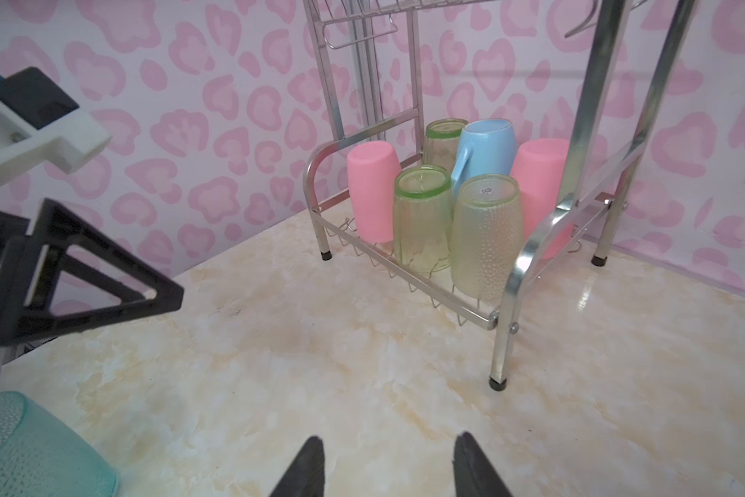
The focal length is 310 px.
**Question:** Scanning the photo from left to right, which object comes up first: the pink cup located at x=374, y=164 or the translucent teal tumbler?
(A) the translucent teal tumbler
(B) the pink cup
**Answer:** (A)

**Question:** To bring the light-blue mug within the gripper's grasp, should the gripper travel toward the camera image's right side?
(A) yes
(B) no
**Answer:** (A)

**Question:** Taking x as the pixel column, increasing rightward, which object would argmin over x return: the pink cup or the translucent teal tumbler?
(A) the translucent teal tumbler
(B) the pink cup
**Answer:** (A)

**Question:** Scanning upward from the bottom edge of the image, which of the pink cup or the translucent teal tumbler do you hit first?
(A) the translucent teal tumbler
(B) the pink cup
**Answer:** (A)

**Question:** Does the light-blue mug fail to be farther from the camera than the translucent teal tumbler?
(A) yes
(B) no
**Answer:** (B)

